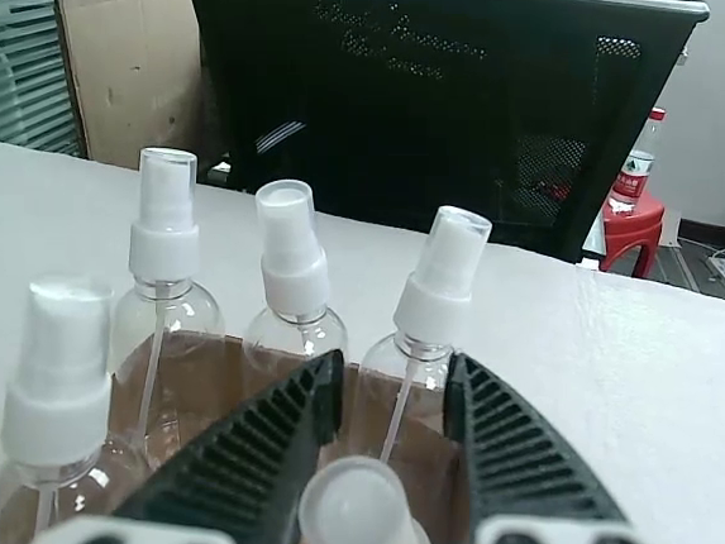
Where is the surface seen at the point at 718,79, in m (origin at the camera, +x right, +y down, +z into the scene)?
(0.966, -0.524, 1.530)

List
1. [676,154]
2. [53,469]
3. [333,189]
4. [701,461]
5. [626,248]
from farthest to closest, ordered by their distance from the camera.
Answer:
[676,154], [626,248], [333,189], [701,461], [53,469]

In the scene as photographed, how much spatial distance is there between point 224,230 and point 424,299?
285mm

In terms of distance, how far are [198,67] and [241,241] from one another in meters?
0.944

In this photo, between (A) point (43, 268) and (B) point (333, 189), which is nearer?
(A) point (43, 268)

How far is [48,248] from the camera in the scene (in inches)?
15.20

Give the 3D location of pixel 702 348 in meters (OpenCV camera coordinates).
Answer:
(0.228, 0.051, 0.377)

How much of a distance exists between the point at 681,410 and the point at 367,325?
0.194 meters

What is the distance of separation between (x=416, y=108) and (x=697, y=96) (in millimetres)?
1381

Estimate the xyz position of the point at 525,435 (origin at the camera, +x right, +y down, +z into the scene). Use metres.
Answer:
(0.029, 0.029, 0.099)

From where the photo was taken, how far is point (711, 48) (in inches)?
59.00

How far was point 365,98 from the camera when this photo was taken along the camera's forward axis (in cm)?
56.6

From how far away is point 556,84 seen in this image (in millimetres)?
489

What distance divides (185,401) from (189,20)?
3.732ft

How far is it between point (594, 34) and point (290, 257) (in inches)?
14.86

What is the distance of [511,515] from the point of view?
80mm

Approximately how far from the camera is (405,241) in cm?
46.0

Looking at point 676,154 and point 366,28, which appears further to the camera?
point 676,154

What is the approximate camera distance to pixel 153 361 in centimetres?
20.3

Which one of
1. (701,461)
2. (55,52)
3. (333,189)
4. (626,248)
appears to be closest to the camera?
(701,461)

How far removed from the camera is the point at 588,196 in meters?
0.558

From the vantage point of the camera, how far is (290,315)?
0.200m

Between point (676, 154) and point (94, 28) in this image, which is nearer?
point (94, 28)
